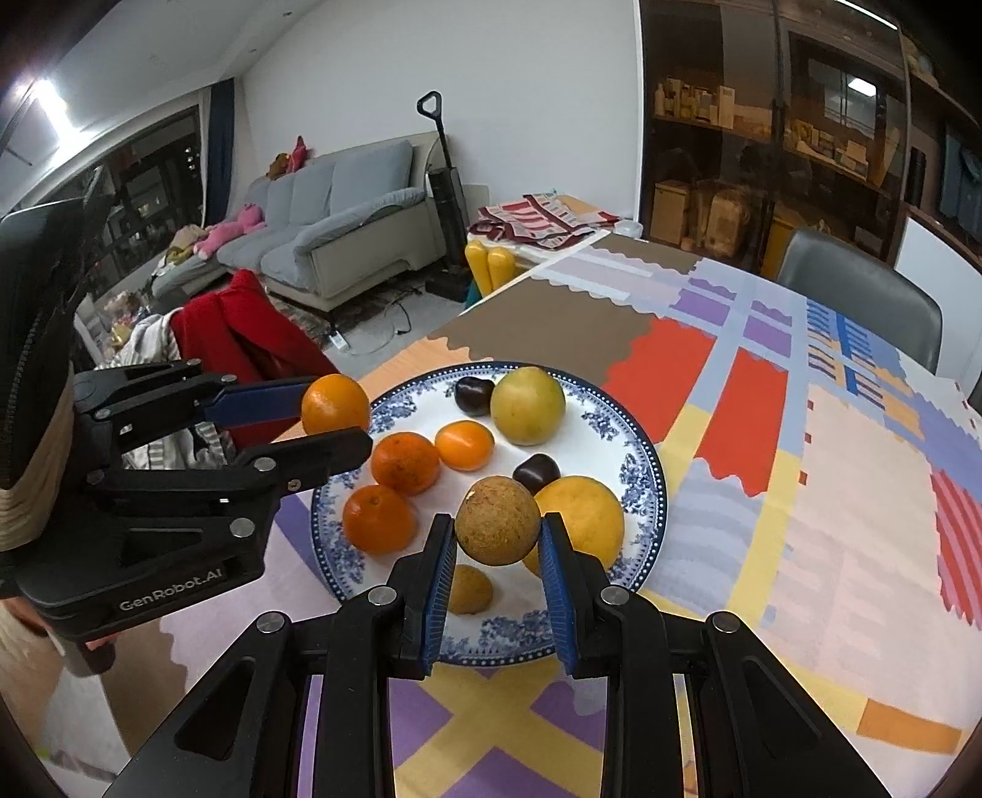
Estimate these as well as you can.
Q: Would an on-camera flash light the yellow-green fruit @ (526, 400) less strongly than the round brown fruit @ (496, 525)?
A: Yes.
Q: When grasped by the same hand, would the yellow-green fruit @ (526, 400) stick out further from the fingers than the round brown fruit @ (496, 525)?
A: Yes.
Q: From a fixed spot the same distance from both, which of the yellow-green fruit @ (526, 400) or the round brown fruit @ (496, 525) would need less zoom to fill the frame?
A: The yellow-green fruit.
